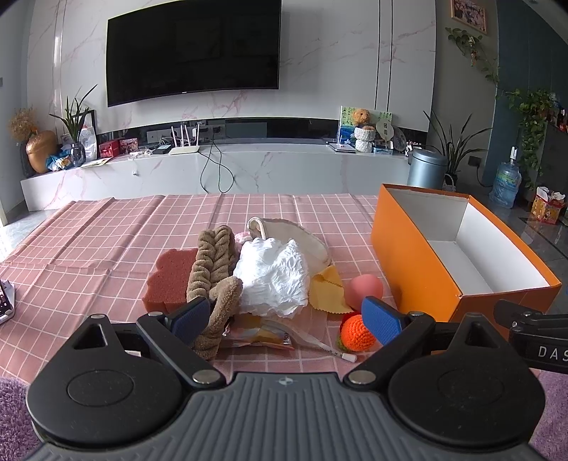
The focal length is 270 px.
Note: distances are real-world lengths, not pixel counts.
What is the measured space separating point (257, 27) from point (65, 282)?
1770mm

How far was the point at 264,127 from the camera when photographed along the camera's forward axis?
180.7cm

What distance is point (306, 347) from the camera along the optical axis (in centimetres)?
30.3

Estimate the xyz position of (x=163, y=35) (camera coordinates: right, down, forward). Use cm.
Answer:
(-85.1, -139.8, 127.4)

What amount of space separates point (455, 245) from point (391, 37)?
6.086ft

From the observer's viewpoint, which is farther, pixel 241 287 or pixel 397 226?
pixel 397 226

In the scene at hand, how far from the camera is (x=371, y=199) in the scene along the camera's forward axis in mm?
702

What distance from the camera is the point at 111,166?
1.564 m

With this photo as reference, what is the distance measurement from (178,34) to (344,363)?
2.004 m

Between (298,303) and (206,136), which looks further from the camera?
(206,136)

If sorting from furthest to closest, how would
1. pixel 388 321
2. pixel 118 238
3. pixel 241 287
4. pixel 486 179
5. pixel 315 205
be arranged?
pixel 486 179
pixel 315 205
pixel 118 238
pixel 241 287
pixel 388 321

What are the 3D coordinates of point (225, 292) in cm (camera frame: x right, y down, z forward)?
(-6.2, 5.7, 26.1)

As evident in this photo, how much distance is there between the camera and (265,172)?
1690mm

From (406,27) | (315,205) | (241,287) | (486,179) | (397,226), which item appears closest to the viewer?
(241,287)

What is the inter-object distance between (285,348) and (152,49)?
2.012 metres

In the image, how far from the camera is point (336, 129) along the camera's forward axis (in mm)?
1856

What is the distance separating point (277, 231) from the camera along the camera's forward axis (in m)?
0.452

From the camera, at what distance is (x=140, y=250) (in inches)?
18.34

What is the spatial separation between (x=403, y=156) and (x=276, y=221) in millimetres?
1622

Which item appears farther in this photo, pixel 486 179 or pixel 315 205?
pixel 486 179

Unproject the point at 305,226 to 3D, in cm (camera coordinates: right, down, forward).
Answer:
(4.1, -2.3, 56.3)

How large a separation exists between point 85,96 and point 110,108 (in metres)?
0.291

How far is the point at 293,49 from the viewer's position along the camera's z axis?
151.5 centimetres
